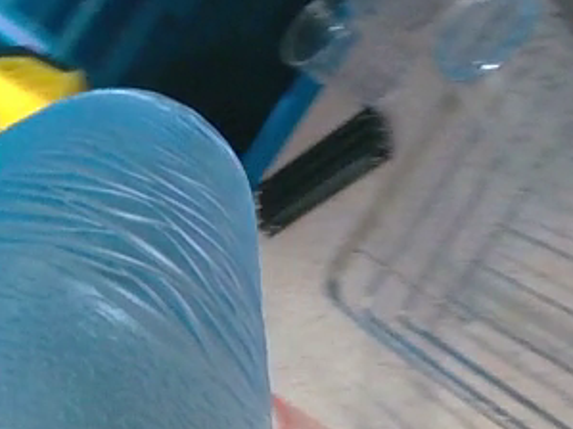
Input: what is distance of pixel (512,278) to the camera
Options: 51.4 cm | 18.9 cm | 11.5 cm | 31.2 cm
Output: 51.4 cm
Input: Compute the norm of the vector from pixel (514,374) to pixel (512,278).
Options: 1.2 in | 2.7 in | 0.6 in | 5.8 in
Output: 2.7 in
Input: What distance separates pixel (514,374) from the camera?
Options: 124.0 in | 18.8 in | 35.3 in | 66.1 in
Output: 18.8 in
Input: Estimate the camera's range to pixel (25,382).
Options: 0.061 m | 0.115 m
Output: 0.061 m
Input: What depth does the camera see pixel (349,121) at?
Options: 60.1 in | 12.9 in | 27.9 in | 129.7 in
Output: 27.9 in
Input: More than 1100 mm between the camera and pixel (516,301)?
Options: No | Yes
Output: No
